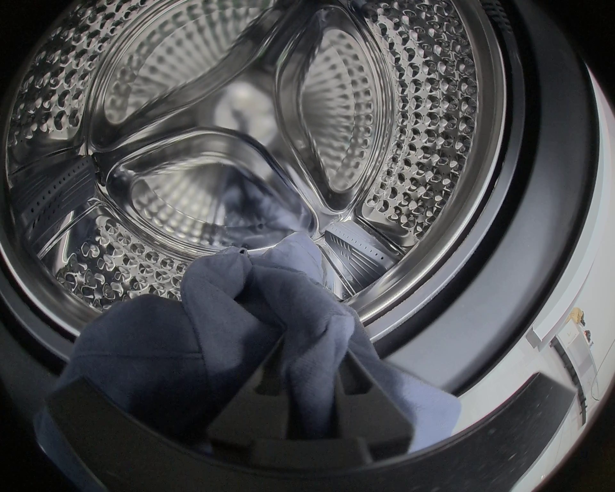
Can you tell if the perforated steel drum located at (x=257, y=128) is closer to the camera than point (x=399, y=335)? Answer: no
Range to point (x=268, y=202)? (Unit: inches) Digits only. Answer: 10.4
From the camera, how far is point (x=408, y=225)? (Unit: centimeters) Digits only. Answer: 22.9
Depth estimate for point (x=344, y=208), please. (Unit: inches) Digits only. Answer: 12.8
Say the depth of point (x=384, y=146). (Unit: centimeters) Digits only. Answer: 26.7
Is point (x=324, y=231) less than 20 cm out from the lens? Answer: no
